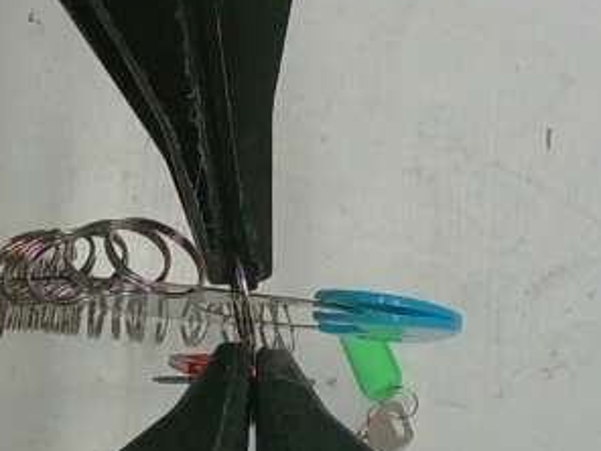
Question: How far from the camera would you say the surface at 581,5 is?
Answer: 18.7 in

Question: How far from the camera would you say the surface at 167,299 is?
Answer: 6.6 in

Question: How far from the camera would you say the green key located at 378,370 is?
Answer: 15.9 in

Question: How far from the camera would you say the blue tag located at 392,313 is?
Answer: 7.3 in

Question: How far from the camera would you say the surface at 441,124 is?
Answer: 17.2 in

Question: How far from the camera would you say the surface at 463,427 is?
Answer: 16.4 in

